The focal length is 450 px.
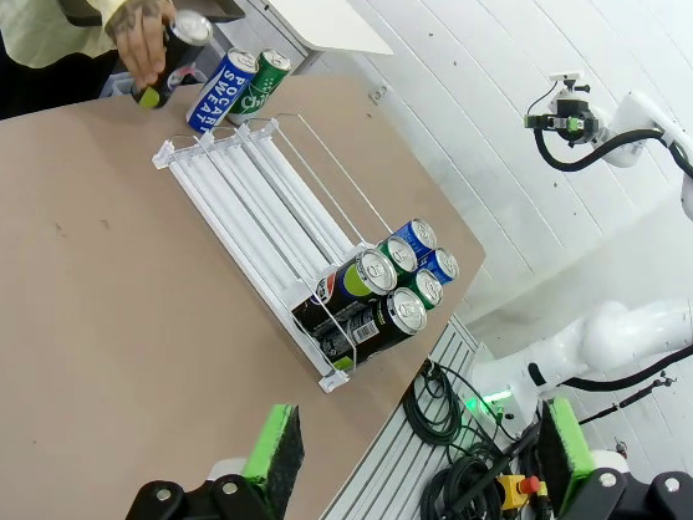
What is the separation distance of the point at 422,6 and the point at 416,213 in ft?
4.347

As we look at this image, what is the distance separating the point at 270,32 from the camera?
2.079 m

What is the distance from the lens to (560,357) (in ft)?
2.902

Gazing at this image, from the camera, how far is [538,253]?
1935 millimetres

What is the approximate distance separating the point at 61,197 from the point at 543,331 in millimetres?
2110

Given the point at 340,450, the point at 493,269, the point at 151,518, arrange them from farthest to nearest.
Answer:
the point at 493,269, the point at 340,450, the point at 151,518

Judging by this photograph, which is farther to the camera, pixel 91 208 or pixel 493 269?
pixel 493 269

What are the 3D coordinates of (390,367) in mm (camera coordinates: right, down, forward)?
(64, 159, 651)

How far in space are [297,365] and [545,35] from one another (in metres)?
1.713

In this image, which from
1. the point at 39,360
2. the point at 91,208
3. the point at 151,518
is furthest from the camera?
the point at 91,208

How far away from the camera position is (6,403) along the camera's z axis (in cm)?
29.9

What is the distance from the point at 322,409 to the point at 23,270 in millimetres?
378

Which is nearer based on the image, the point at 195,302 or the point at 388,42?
the point at 195,302

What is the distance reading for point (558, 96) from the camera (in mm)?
814

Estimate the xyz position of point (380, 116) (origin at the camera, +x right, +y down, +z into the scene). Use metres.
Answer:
(0.083, -0.359, 1.086)

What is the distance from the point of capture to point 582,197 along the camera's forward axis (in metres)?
1.741

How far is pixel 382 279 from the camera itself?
49.1cm

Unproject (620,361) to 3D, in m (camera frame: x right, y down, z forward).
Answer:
(0.556, 0.204, 0.784)

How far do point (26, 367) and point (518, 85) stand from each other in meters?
1.902

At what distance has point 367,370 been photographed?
61.7cm

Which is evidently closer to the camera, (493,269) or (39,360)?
(39,360)

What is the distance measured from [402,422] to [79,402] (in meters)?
0.618

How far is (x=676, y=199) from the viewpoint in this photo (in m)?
1.522
